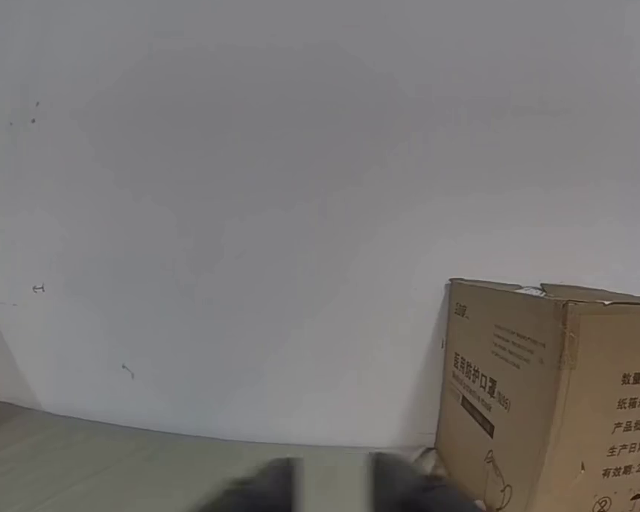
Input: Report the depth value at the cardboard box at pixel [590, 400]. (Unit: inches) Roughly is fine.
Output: 21 inches
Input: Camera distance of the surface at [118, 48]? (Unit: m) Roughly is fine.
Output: 1.18 meters
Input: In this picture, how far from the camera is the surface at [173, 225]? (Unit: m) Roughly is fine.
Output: 1.17 meters
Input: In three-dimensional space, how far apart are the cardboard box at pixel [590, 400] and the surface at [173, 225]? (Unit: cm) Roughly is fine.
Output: 109 centimeters
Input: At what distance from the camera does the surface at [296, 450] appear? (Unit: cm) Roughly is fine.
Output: 110 centimeters
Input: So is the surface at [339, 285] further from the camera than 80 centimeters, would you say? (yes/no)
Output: yes
